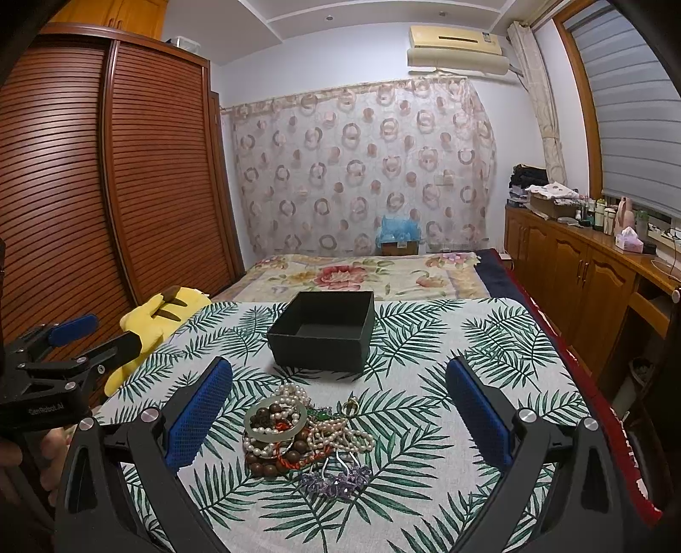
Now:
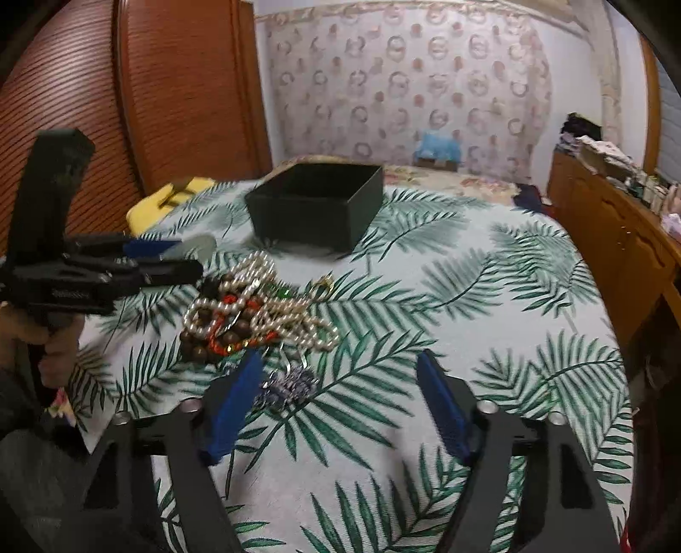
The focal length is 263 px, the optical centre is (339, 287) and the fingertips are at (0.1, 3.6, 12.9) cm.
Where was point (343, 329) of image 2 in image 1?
[375, 433]
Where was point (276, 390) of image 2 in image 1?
[344, 484]
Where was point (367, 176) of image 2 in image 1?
[364, 307]
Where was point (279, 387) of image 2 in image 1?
[346, 482]
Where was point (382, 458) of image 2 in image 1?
[426, 507]
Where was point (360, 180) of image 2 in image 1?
[361, 313]
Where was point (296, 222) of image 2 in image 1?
[316, 356]
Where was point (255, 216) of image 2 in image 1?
[275, 350]
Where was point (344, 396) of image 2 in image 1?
[389, 477]
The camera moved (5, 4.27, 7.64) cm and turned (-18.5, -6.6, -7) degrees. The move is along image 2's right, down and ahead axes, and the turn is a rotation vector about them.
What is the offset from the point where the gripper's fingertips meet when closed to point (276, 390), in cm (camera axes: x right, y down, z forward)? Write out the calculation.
Same point in image 1: (344, 484)
Lens distortion: large, but it has little effect on this depth
Corrected for the turn = (344, 484) rotated by (18.5, 6.6, 7) degrees = (356, 376)
Parallax in x = 356 - 276 = 80 px
Pixels from centre = 356 - 339 = 17 px
Depth = (focal length · move right - pixels from centre · move ahead) / parallax = (263 · 5 - 17 · 7.64) / 80 = (1315 - 129.88) / 80 = 1185.12 / 80 = 14.8 cm
Right of the camera ≈ -3.8 cm
Down from the camera ≈ 6.3 cm
Offset = (right, down, depth) - fingertips = (-3.8, 6.3, 14.8) - (0.1, 3.6, 12.9) = (-3.9, 2.7, 1.9) cm
If I closed now, would that point be between the fingertips? no
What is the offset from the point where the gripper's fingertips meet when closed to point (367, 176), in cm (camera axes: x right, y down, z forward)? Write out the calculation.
Same point in image 1: (364, 307)
Lens distortion: too large to triangulate
Depth by eye ≈ 32.0 cm
Right of the camera ≈ 3.6 cm
Down from the camera ≈ -14.5 cm
Offset = (right, down, depth) - fingertips = (3.6, -14.5, 32.0) - (0.1, 3.6, 12.9) = (3.5, -18.1, 19.1) cm
If I closed now, would that point be between the fingertips? no
